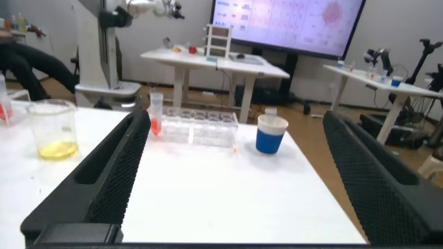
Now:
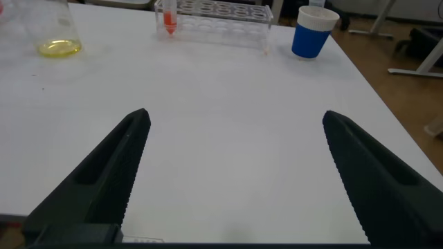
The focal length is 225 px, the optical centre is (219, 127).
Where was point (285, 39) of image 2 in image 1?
[251, 136]
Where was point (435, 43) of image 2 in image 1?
[380, 126]
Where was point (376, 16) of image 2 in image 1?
[331, 103]
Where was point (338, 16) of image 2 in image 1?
[287, 124]
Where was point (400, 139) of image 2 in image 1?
[345, 226]
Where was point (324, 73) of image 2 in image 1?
[282, 167]
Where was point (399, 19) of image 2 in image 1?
[350, 105]
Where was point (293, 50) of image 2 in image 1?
[256, 148]
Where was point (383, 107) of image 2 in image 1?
[330, 197]
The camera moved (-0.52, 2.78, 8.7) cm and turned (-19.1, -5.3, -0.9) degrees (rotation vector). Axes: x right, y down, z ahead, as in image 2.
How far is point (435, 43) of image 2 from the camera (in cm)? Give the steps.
Same point in image 1: (380, 126)
Lens distortion: small
Corrected for the turn = (380, 126) rotated by (19.1, 5.3, 0.9) degrees = (426, 48)
Parallax in x = 426 - 435 = -9 px, too small to triangulate
Depth ~ 210.7 cm
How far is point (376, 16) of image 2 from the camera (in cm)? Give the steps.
Same point in image 1: (331, 103)
Lens distortion: small
Corrected for the turn = (331, 103) rotated by (19.1, 5.3, 0.9) degrees = (373, 20)
Parallax in y = 20 - 16 = 4 px, too small to triangulate
Depth ~ 321.7 cm
